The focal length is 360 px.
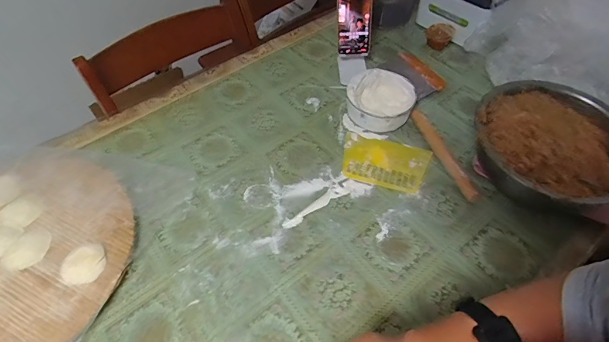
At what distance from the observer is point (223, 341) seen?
0.531 meters

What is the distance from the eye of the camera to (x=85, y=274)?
0.569 metres

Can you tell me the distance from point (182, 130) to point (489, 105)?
1.999 feet

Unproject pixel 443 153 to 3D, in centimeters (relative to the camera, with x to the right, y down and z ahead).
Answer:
(27.2, -3.4, 71.5)

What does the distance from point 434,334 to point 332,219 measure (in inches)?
12.05

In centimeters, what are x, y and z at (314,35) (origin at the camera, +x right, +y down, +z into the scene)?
(2.7, -35.5, 95.6)

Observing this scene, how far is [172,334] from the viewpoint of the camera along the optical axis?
0.537 meters

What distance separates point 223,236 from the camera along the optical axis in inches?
24.55

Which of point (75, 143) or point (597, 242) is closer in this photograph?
point (597, 242)

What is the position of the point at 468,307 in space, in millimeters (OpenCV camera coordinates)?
(167, 138, 370)

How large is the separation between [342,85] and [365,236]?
0.368 meters

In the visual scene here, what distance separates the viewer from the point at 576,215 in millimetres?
615

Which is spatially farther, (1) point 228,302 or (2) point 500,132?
(2) point 500,132

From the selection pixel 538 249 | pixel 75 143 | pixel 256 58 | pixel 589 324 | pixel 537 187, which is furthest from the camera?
pixel 256 58

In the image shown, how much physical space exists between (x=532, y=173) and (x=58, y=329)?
2.541 feet

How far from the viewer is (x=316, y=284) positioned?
58.0cm

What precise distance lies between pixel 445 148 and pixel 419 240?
0.211m

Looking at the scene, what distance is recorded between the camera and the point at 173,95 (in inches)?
33.40

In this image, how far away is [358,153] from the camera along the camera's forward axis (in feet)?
2.388

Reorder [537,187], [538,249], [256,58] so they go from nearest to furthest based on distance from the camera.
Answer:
[537,187], [538,249], [256,58]

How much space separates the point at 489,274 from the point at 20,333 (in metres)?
0.708

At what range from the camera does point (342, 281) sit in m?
0.582

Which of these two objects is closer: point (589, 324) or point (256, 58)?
point (589, 324)
